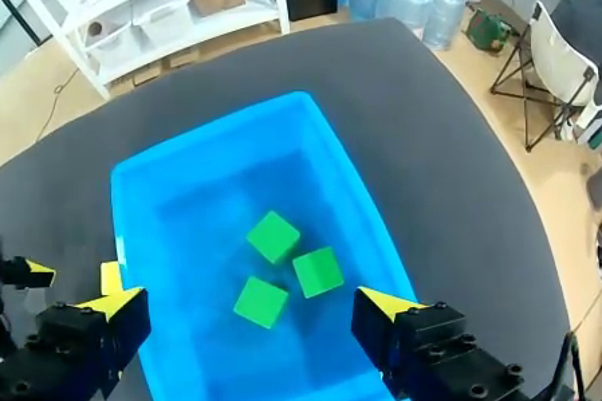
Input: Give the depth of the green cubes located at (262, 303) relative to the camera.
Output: Around 186 mm.
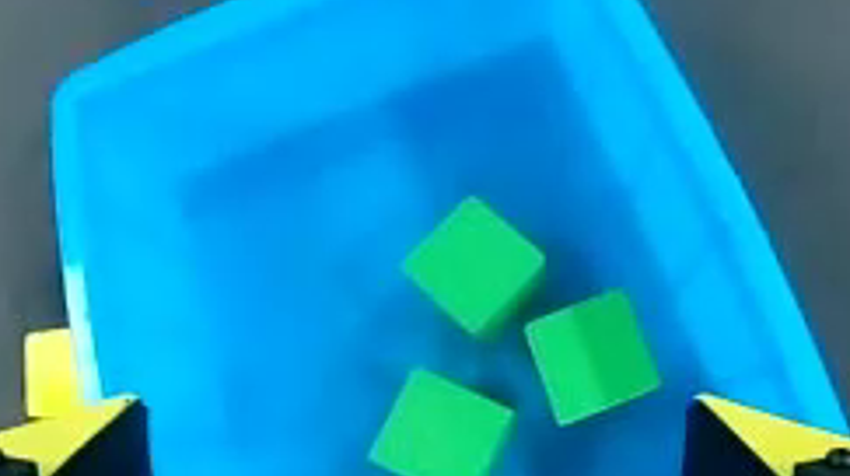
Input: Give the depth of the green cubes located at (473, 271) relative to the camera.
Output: Around 203 mm.
